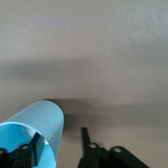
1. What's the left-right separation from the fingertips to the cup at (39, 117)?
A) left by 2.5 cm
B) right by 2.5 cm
A
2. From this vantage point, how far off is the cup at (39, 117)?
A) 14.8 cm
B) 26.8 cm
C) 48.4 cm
A
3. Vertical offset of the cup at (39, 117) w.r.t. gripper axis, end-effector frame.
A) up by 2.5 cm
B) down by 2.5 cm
A
